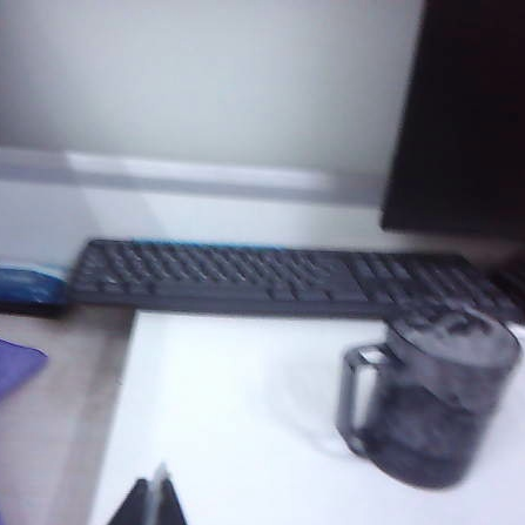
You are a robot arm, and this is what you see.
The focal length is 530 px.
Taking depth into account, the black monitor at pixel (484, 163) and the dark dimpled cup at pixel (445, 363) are 10.9 in apart.
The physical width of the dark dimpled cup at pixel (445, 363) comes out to 3.6 in.
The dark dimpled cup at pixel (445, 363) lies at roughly 11.9 in from the camera.
